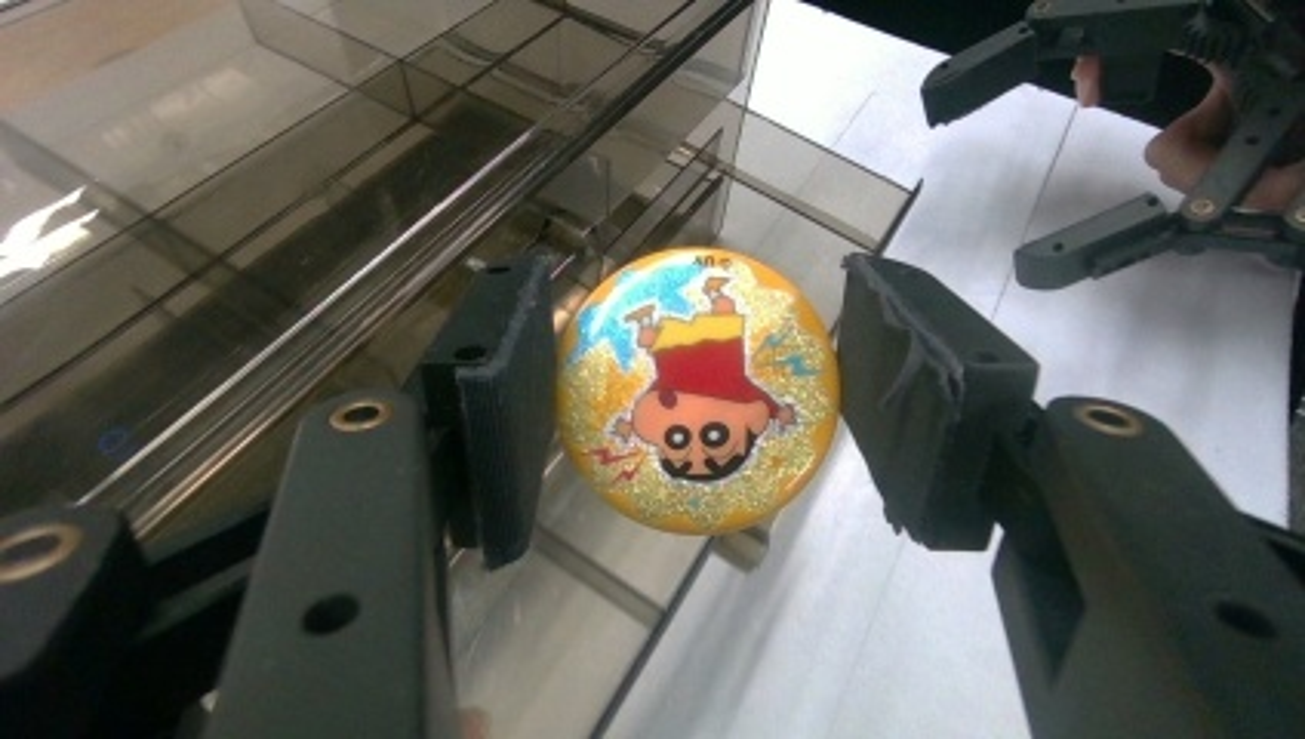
distance camera the round badge
Answer:
approximately 9.4 cm
Hey, how wide's the round badge?
Answer:
approximately 4.0 cm
